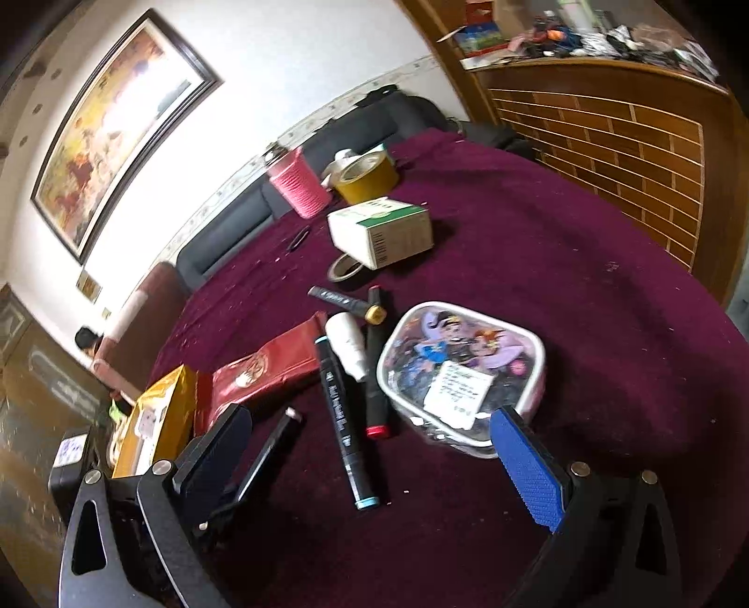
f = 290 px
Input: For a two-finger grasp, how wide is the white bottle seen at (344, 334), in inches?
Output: 1.0in.
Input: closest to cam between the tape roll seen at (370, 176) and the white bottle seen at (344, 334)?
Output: The white bottle.
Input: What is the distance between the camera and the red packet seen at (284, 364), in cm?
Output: 25.6cm.
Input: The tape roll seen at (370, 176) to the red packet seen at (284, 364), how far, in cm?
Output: 33.4cm.
